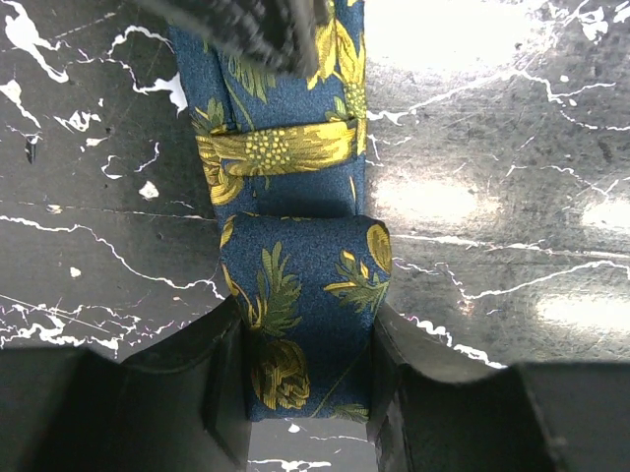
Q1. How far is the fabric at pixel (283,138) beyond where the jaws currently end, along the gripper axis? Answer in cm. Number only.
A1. 1.2

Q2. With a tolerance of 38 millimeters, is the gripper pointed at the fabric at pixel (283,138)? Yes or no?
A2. No.

